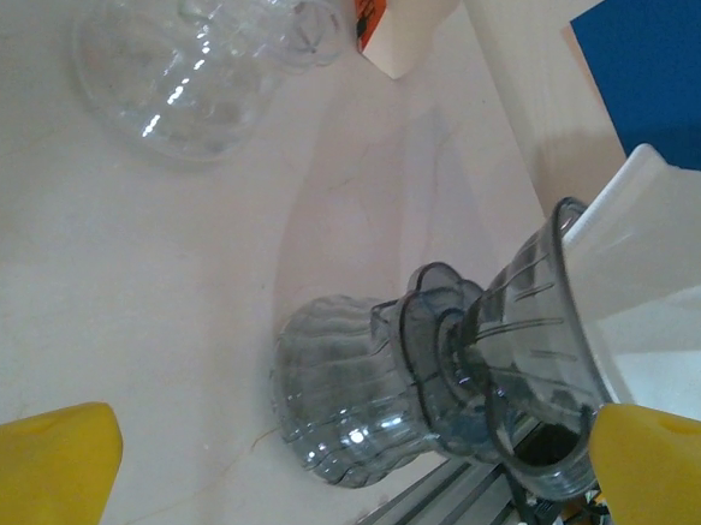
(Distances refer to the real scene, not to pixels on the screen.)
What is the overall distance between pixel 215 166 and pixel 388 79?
0.893ft

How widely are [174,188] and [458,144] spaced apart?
39.7 centimetres

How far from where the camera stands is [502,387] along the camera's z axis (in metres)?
0.189

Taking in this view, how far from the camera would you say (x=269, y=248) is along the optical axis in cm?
29.7

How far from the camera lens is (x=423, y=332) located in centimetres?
21.1

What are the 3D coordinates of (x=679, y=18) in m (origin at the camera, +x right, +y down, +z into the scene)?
(0.456, -0.338, 0.643)

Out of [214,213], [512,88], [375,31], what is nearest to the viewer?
[214,213]

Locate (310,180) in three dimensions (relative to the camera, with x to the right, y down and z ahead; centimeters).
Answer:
(-2.9, -6.0, 34.7)

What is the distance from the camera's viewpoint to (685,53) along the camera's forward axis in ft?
2.105

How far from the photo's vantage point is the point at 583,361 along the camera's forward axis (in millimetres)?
148

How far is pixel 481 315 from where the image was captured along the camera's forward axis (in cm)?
19.8

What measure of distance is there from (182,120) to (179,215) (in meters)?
0.063

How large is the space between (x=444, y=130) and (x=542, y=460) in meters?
0.441

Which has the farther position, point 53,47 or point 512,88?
point 512,88

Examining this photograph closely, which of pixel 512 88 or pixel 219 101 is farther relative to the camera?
pixel 512 88

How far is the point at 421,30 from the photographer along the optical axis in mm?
456

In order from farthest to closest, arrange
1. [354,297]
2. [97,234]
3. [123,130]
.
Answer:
1. [354,297]
2. [123,130]
3. [97,234]

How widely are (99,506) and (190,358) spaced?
5.92 inches

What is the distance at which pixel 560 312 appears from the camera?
0.154m

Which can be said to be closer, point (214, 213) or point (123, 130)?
point (123, 130)

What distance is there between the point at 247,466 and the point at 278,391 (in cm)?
4.0

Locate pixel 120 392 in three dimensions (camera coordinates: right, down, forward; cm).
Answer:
(-10.1, 5.7, 20.7)

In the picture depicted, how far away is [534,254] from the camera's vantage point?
174mm
